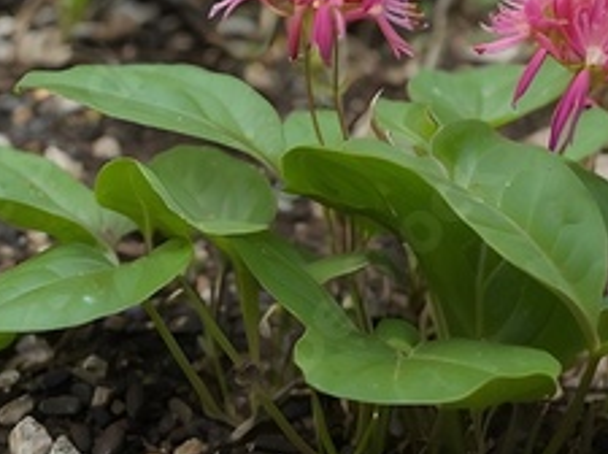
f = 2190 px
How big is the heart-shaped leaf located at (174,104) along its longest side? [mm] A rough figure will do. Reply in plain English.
The actual length of the heart-shaped leaf located at (174,104) is close to 95 mm.
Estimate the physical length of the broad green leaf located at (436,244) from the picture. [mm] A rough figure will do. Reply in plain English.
At full length, the broad green leaf located at (436,244) measures close to 119 mm.
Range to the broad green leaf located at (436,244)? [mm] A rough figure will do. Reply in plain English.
The broad green leaf located at (436,244) has a depth from the camera of 758 mm.
